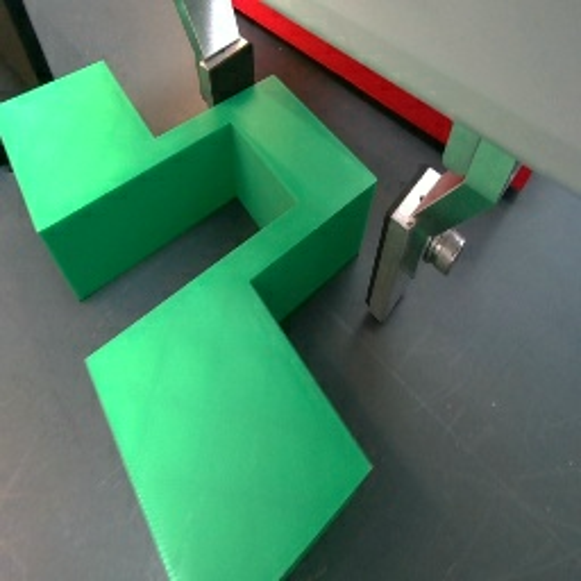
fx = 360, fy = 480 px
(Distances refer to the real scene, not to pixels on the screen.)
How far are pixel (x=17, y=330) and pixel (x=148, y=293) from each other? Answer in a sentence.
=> The straight-line distance between pixel (x=17, y=330) and pixel (x=148, y=293) is 4.7 centimeters.
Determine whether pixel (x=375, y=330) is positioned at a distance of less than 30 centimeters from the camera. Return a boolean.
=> True
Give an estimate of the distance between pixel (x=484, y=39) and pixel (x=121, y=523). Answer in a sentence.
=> The straight-line distance between pixel (x=484, y=39) and pixel (x=121, y=523) is 12.2 centimeters.
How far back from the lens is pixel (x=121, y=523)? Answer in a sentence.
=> From the viewpoint of this photo, pixel (x=121, y=523) is 10.2 centimeters away.
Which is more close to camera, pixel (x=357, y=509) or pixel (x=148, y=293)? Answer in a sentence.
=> Comparing how far pixel (x=357, y=509) and pixel (x=148, y=293) are from the camera, the nearer is pixel (x=357, y=509).
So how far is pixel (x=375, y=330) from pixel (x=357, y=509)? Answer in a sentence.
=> The 3D distance between pixel (x=375, y=330) and pixel (x=357, y=509) comes to 4.8 centimeters.
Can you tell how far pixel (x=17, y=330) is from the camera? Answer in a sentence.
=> The estimated depth of pixel (x=17, y=330) from the camera is 12.8 centimeters.
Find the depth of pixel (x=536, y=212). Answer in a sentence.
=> Looking through the camera, pixel (x=536, y=212) is about 16.2 centimeters away.
